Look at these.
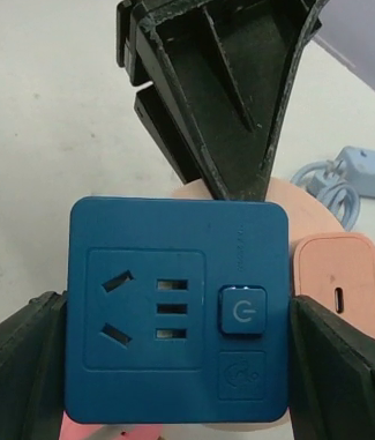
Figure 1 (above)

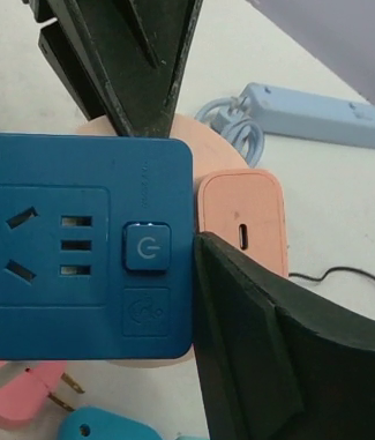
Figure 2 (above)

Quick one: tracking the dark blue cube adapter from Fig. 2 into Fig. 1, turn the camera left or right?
right

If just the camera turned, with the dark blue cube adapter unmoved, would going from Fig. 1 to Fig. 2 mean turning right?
yes

